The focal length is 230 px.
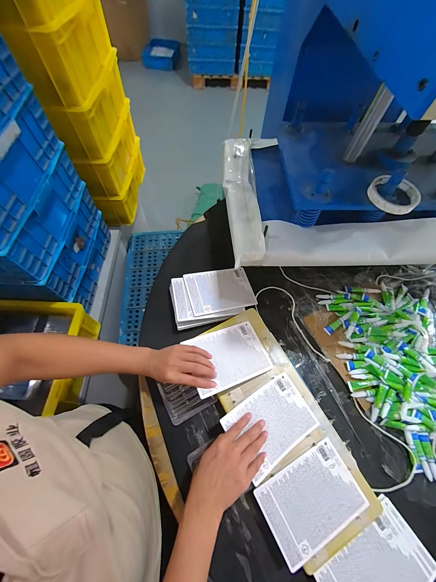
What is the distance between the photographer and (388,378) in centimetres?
50.5

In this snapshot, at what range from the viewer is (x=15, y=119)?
460mm

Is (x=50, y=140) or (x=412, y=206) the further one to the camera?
(x=50, y=140)

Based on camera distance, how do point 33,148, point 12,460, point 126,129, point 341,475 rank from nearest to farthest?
1. point 12,460
2. point 341,475
3. point 33,148
4. point 126,129

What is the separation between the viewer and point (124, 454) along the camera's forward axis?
0.387 m

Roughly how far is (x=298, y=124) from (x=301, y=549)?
822 millimetres

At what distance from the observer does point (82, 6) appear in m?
0.544

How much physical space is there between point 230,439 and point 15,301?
2.199 feet

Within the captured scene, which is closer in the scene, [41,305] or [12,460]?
[12,460]

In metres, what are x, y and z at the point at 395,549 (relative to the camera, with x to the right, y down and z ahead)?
(0.302, 0.438, 0.394)

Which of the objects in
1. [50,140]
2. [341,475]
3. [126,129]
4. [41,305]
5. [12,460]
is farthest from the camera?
[126,129]

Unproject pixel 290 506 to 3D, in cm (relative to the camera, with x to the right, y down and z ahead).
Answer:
(12.4, 36.8, 39.7)

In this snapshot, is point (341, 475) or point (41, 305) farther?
point (41, 305)

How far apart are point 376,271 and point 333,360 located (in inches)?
11.59

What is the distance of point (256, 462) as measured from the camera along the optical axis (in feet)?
1.274

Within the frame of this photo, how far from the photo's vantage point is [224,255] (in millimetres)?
637

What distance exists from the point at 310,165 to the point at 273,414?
0.519 m

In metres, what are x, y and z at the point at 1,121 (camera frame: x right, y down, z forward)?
(-0.416, -0.325, 0.445)

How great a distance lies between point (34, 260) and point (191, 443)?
52.6cm

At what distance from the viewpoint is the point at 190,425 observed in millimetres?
481

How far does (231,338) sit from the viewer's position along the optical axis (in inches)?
19.88

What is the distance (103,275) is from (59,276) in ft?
0.860

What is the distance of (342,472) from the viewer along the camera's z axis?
0.420 metres
